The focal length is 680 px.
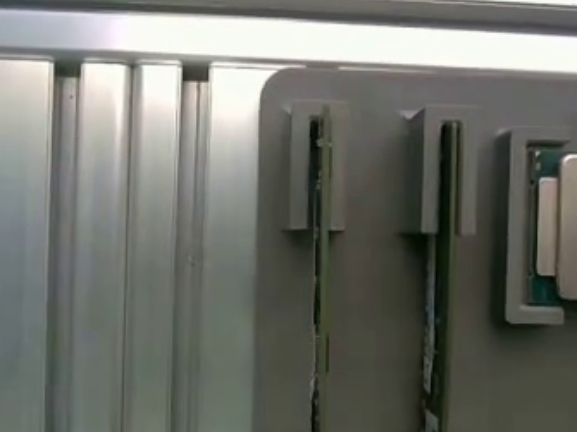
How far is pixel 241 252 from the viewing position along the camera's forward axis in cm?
21.3

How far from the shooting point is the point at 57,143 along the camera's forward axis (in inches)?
8.55

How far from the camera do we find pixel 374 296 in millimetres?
204

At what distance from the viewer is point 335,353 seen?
0.663 feet

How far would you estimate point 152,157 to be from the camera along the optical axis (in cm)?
21.6

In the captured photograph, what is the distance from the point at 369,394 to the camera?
7.97 inches

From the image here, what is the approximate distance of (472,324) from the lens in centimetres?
20.5

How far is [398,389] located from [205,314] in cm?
6.4

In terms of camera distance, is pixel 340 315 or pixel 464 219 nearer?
pixel 464 219

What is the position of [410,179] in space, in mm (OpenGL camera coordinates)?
(36, 10, -198)

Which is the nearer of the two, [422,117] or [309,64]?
[422,117]

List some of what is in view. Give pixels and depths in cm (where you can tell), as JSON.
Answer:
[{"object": "flat grey plastic holder", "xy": [569, 420], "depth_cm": 20.5}, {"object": "ram", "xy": [319, 302]}]

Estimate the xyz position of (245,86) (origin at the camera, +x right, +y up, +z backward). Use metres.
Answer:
(-0.013, 0.040, -0.215)

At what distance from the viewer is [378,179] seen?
0.206 meters

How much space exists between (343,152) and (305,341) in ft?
0.189

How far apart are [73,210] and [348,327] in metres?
0.094

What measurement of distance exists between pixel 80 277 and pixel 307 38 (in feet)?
0.343
